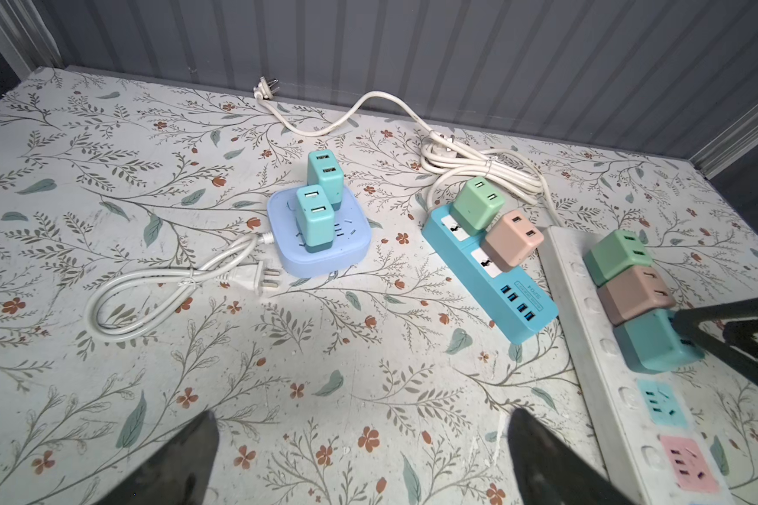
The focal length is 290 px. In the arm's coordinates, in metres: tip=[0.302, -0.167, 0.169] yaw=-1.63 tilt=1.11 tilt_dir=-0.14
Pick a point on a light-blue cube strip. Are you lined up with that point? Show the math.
Light-blue cube strip: pixel (321, 263)
Going straight down, the gripper lands at: (326, 464)
Offset right in the picture ≈ -0.017 m
Offset up in the picture ≈ 0.153 m
Picture right, in the arm's axes = (cos(yaw), sin(yaw)) = (cos(-1.63), sin(-1.63)) = (-0.059, -0.998)
Picture up, in the arm's axes = (-sin(yaw), cos(yaw)) = (0.998, -0.059)
Move = offset right × picture right + offset up × picture up = -0.017 × (-0.059, -0.998) + 0.153 × (0.998, -0.059) = (0.154, 0.008) m
Goal = tip + move = (0.302, -0.167) + (0.154, 0.008) = (0.456, -0.159) m
Length of the move = √(0.154² + 0.008²) = 0.154 m
Lined up (within 0.02 m)? 0.154 ≥ 0.02, so no
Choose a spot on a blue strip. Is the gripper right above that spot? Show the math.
Blue strip: pixel (490, 270)
Going straight down, the gripper lands at: (326, 464)
Offset right in the picture ≈ 0.158 m
Offset up in the picture ≈ 0.158 m
Picture right, in the arm's axes = (cos(yaw), sin(yaw)) = (cos(-1.63), sin(-1.63)) = (-0.059, -0.998)
Picture up, in the arm's axes = (-sin(yaw), cos(yaw)) = (0.998, -0.059)
Move = offset right × picture right + offset up × picture up = 0.158 × (-0.059, -0.998) + 0.158 × (0.998, -0.059) = (0.148, -0.167) m
Goal = tip + move = (0.302, -0.167) + (0.148, -0.167) = (0.450, -0.334) m
Length of the move = √(0.148² + (-0.167)²) = 0.223 m
Lined up (within 0.02 m)? 0.223 ≥ 0.02, so no
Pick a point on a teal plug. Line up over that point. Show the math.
Teal plug: pixel (652, 347)
Going straight down, the gripper lands at: (326, 464)
Offset right in the picture ≈ 0.271 m
Offset up in the picture ≈ 0.076 m
Picture right, in the arm's axes = (cos(yaw), sin(yaw)) = (cos(-1.63), sin(-1.63)) = (-0.059, -0.998)
Picture up, in the arm's axes = (-sin(yaw), cos(yaw)) = (0.998, -0.059)
Move = offset right × picture right + offset up × picture up = 0.271 × (-0.059, -0.998) + 0.076 × (0.998, -0.059) = (0.060, -0.275) m
Goal = tip + move = (0.302, -0.167) + (0.060, -0.275) = (0.362, -0.442) m
Length of the move = √(0.060² + (-0.275)²) = 0.281 m
Lined up before the move (within 0.02 m)? 0.281 ≥ 0.02, so no
